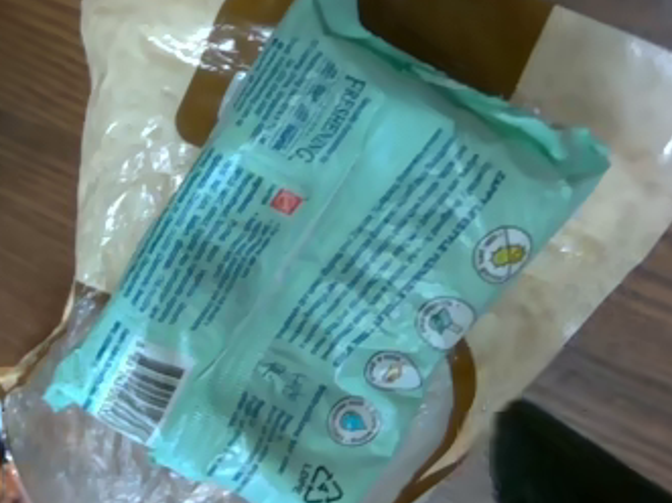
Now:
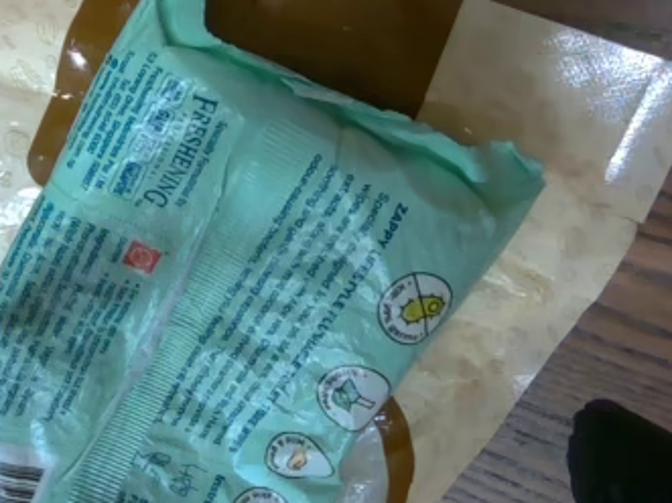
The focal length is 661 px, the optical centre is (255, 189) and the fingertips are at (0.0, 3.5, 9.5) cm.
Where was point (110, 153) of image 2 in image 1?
[274, 116]
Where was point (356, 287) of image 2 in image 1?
[458, 235]
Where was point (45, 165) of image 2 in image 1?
[195, 123]
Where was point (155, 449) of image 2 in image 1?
[273, 359]
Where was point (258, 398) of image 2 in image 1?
[365, 322]
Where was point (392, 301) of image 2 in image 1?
[486, 247]
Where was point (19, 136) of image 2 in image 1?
[169, 99]
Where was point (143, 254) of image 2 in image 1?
[287, 199]
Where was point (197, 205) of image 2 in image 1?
[337, 163]
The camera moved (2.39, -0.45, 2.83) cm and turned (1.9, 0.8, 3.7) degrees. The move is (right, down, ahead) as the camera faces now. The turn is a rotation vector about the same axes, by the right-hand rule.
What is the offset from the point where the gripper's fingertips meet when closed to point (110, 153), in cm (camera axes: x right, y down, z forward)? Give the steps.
In image 1: (274, 116)
Lens distortion: small
Without the rotation = (274, 116) rotated by (-1.9, -0.8, -3.7) degrees = (261, 137)
Shift in x = 261 - 110 = 151 px
Pixels from centre = 261 - 255 = 6 px
Depth = (focal length · move right - pixels from centre · move ahead) / shift = (661 · 2.39 - 6 · 2.83) / 151 = (1579.79 - 16.98) / 151 = 1562.81 / 151 = 10.3 cm
Right of the camera = (x - centre x) · depth / focal length = (110 - 255) · 10.3 / 661 = -2.3 cm
Down from the camera = (y - centre y) · depth / focal length = (153 - 189) · 10.3 / 661 = -0.6 cm
From the fingertips = (right, down, depth) - fingertips = (-2.3, -0.6, 10.3) - (0.0, 3.5, 9.5) = (-2.3, -4.1, 0.8) cm
Between the fingers? no
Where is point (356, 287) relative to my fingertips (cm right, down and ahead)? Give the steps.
In image 1: (458, 235)
Lens distortion: small
Without the rotation = (458, 235) rotated by (-1.9, -0.8, -3.7) degrees = (452, 244)
Shift in x = 452 - 356 = 96 px
Pixels from centre = 452 - 255 = 197 px
Depth = (focal length · move right - pixels from centre · move ahead) / shift = (661 · 2.39 - 197 · 2.83) / 96 = (1579.79 - 557.51) / 96 = 1022.28 / 96 = 10.6 cm
Right of the camera = (x - centre x) · depth / focal length = (356 - 255) · 10.6 / 661 = 1.6 cm
Down from the camera = (y - centre y) · depth / focal length = (287 - 189) · 10.6 / 661 = 1.6 cm
From the fingertips = (right, down, depth) - fingertips = (1.6, 1.6, 10.6) - (0.0, 3.5, 9.5) = (1.6, -1.9, 1.1) cm
Between the fingers? no
